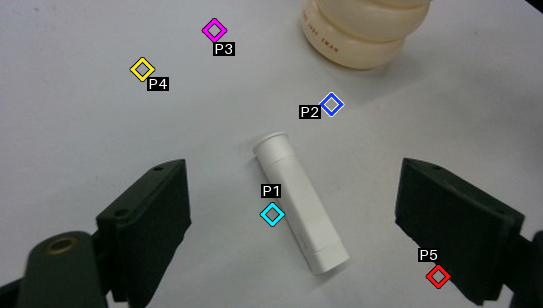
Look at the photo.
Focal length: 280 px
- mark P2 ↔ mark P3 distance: 12.7 cm
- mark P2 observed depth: 23.8 cm
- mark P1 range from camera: 18.2 cm
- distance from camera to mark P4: 21.7 cm
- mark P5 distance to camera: 18.5 cm
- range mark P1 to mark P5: 12.0 cm
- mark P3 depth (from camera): 25.4 cm
